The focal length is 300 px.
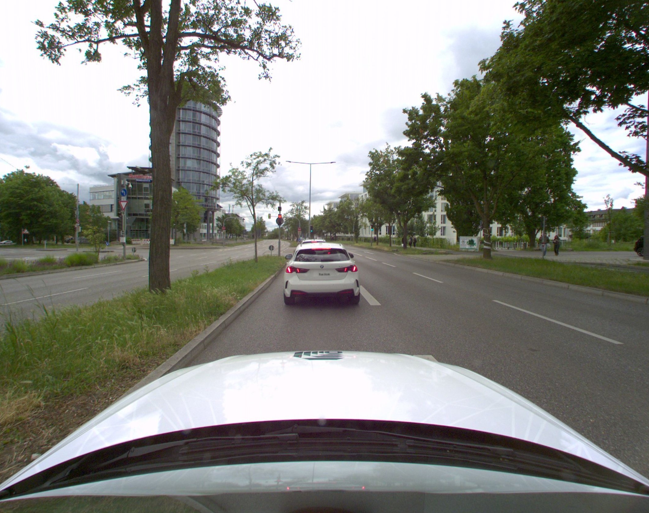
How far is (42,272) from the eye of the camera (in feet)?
47.2

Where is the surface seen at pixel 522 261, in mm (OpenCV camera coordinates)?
(9806, 202, 15219)

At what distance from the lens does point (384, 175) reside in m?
31.5

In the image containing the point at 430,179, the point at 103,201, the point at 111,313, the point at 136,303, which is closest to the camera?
the point at 111,313

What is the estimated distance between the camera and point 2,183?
171 ft

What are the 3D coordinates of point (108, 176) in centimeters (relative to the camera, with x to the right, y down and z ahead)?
(-5810, -2118, 7651)

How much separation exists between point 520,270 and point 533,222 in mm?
23136

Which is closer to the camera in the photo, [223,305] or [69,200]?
[223,305]

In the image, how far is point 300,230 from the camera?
58.0 m

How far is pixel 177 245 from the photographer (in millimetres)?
50291

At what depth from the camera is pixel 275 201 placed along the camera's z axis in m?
16.3

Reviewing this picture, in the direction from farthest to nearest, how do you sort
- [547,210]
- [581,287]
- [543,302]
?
[547,210], [581,287], [543,302]

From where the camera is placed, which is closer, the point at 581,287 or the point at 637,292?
the point at 637,292

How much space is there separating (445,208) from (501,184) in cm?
1613

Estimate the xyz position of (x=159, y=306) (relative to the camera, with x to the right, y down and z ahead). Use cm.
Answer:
(-285, 84, 508)

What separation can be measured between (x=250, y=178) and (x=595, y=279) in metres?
14.2

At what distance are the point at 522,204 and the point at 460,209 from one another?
239 inches

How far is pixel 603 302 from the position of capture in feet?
23.5

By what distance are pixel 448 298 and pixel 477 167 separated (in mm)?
11847

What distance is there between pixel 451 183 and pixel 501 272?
291 inches

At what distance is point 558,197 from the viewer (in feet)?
107

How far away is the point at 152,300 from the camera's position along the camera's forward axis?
5366 mm

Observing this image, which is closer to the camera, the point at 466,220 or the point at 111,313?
the point at 111,313
